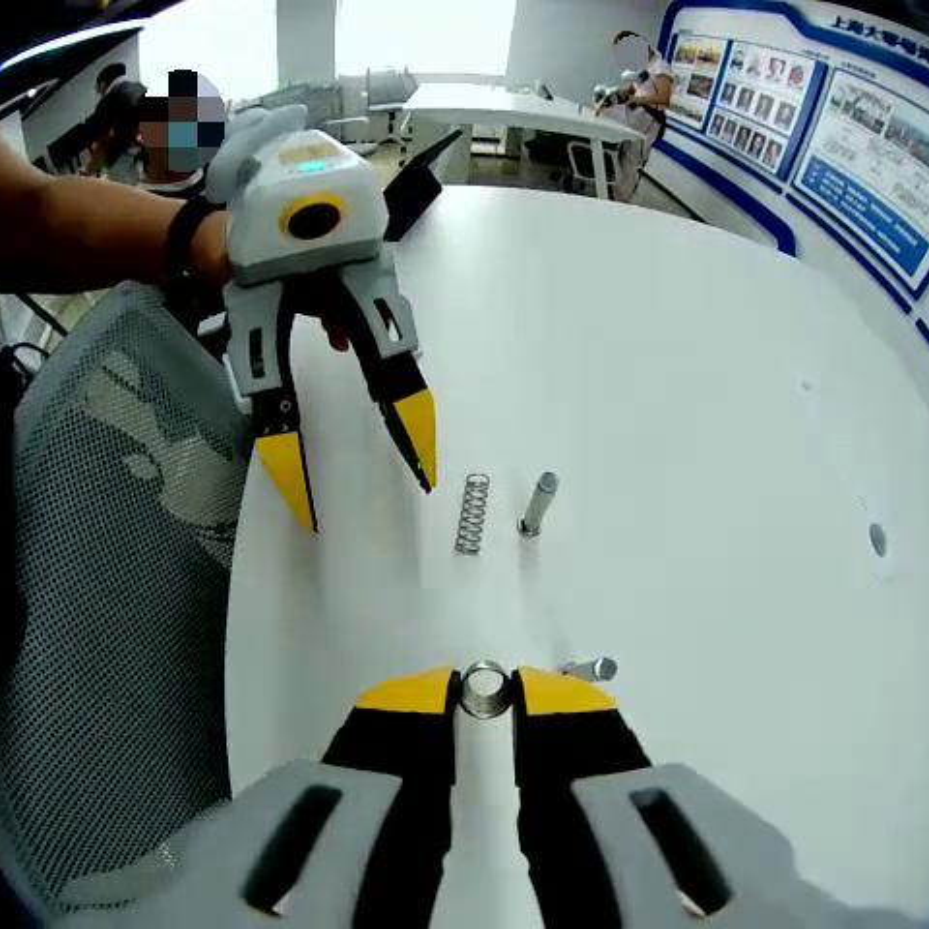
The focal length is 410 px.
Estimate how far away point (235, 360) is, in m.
0.16
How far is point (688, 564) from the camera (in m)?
0.26
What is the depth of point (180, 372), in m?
0.23
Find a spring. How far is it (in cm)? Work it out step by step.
Position in the image: (469, 540)
Edges: (467, 552), (478, 475)
Span in pixels = √((478 − 467)² + (552 − 475)²) = 78 px
Real span ≈ 5.2 cm
Depth = focal length × real span / span in pixels = 410 × 5.2 / 78 = 27.3 cm
